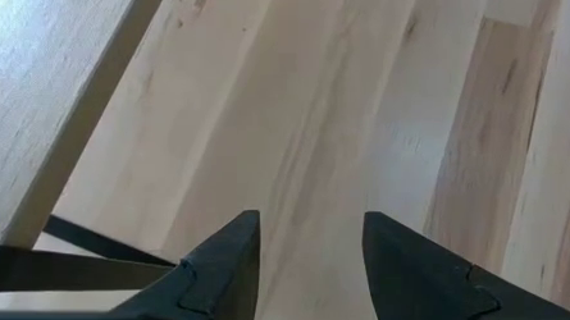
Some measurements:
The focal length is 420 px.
Estimate depth: point [240, 199].
(A) 13 cm (B) 24 cm
Answer: B
Estimate depth: point [53, 263].
(A) 12 cm (B) 6 cm
Answer: A
Estimate depth: point [205, 250].
(A) 71 cm (B) 34 cm (C) 17 cm (D) 8 cm
Answer: D
Estimate depth: point [149, 124].
(A) 17 cm (B) 26 cm
Answer: B
Estimate depth: point [534, 48].
(A) 54 cm (B) 25 cm
Answer: B
